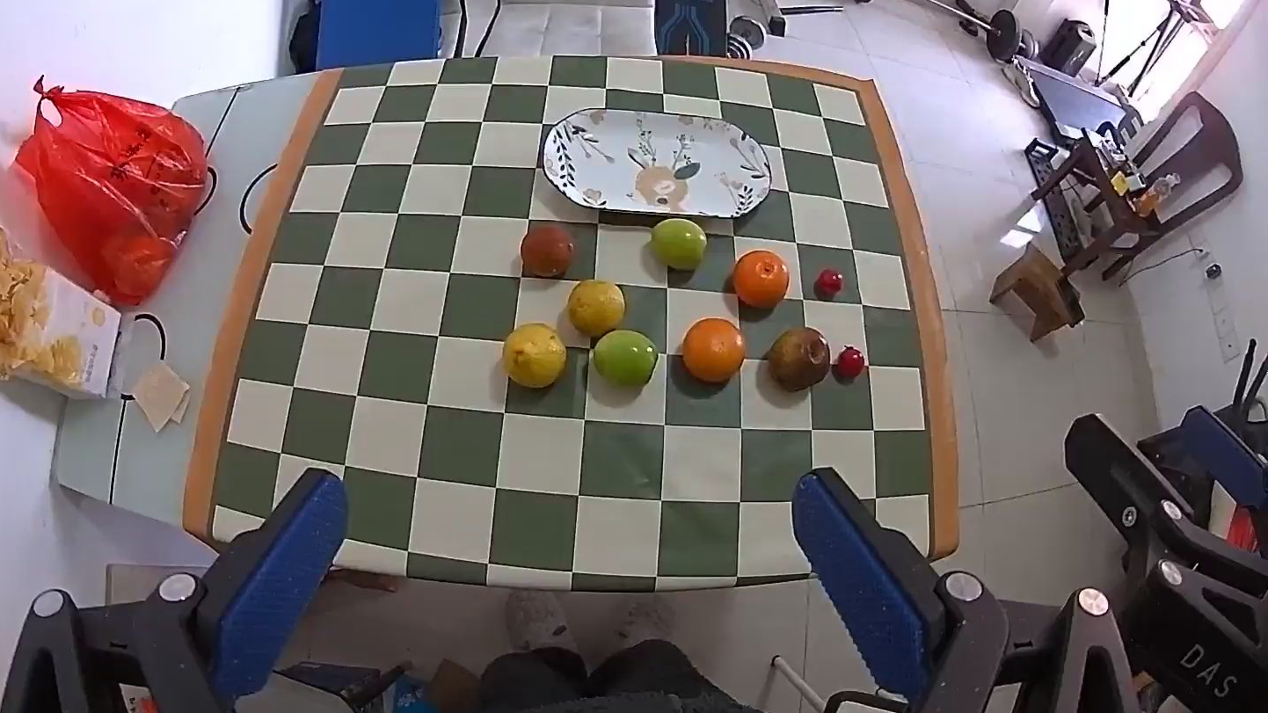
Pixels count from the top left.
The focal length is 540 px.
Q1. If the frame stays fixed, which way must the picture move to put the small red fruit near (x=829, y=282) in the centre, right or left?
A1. Left

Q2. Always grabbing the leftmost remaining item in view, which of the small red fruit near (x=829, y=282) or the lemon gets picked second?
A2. The small red fruit

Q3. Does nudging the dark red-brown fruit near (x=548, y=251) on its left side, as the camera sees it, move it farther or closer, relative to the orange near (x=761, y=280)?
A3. Closer

